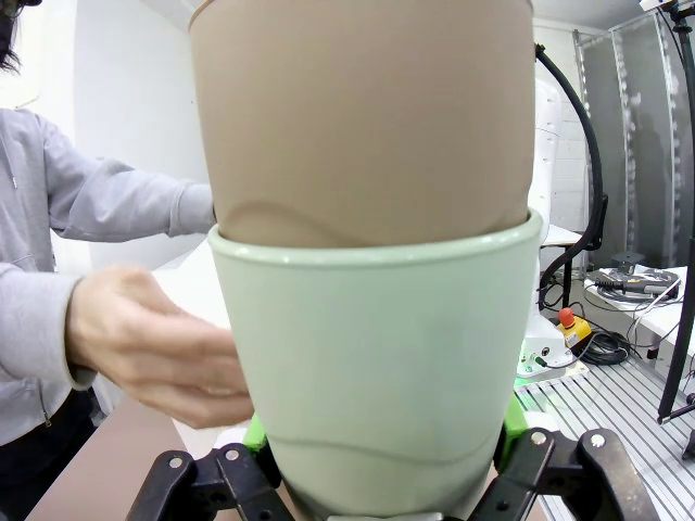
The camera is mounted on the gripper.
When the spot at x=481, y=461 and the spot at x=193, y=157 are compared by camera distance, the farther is the spot at x=193, y=157.
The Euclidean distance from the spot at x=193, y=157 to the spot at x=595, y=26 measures 4.17 meters.
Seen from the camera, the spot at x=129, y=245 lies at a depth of 2.08 meters.
